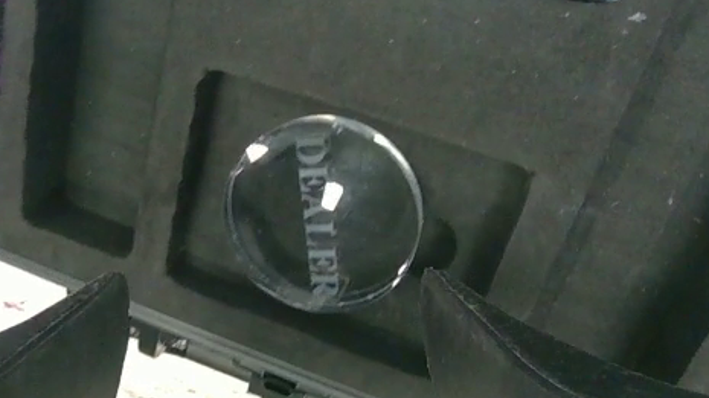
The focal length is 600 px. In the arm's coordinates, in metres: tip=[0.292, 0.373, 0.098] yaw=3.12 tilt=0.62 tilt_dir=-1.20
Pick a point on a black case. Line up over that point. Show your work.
Black case: at (592, 144)
Where the gripper would land: (305, 245)
Gap right in the picture: about 0.073 m
Gap up in the picture: about 0.035 m
Picture right, in the arm's axes = (cos(yaw), sin(yaw)) = (cos(3.12), sin(3.12)) = (-1.000, 0.022)
Picture up, in the arm's axes = (-sin(yaw), cos(yaw)) = (-0.022, -1.000)
Move = gap right * picture right + gap up * picture up = 0.073 * (-1.000, 0.022) + 0.035 * (-0.022, -1.000) = (-0.074, -0.033) m
Target = tip + move = (0.292, 0.373) + (-0.074, -0.033) = (0.218, 0.340) m
Length of the move = sqrt((-0.074)^2 + (-0.033)^2) = 0.081 m
Lined up before moving (within 0.02 m)? 0.081 >= 0.02, so no
